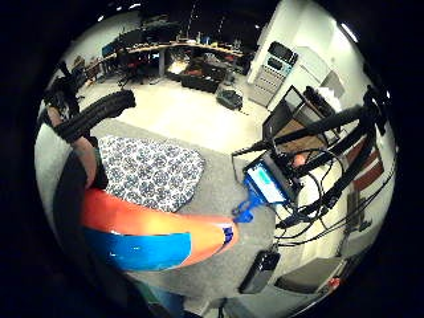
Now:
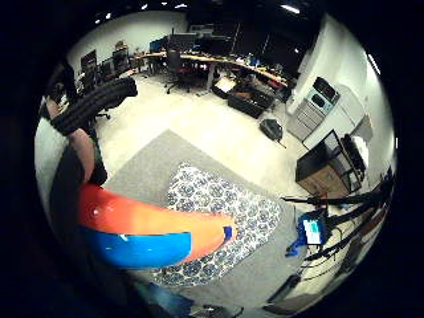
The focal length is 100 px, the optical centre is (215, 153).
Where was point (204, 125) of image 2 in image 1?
[159, 110]
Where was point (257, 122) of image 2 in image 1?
[215, 96]
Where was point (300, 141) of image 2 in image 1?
[263, 106]
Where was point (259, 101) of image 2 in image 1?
[212, 75]
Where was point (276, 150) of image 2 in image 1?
[237, 118]
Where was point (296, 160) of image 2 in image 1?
[261, 125]
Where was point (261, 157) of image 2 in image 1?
[222, 127]
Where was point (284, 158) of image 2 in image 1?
[247, 124]
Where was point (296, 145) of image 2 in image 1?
[259, 111]
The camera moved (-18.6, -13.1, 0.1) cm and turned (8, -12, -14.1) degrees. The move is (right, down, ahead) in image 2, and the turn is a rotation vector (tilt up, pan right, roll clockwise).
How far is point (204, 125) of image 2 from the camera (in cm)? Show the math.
In image 1: (159, 110)
Lens distortion: too large to triangulate
Estimated depth ≈ 131.2 cm
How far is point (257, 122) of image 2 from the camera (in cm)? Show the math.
In image 1: (215, 96)
Lens distortion: too large to triangulate
Estimated depth ≈ 153.1 cm
